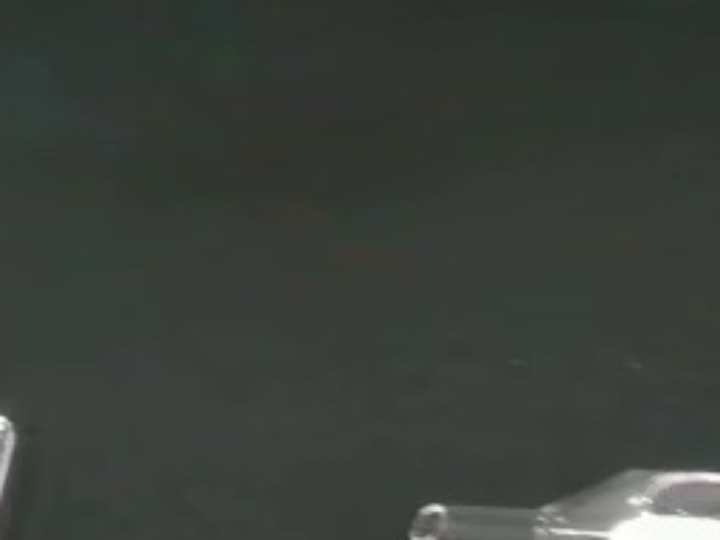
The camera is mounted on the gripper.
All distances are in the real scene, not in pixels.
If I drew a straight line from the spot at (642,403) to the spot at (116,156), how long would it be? 19.6cm
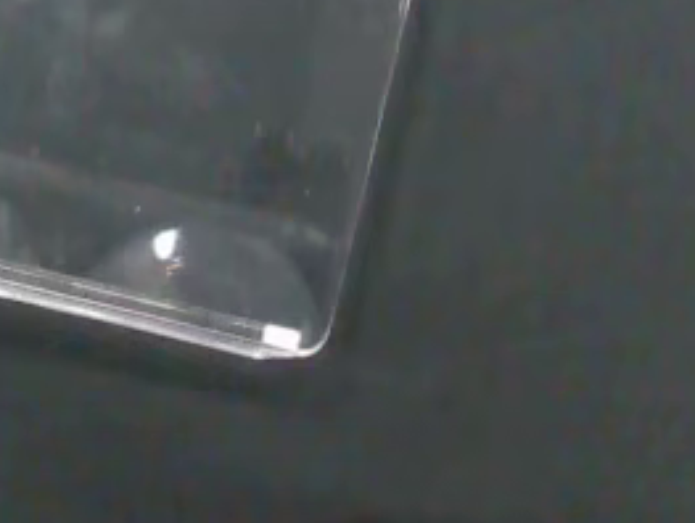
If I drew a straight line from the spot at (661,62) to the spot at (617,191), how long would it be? 3.2cm
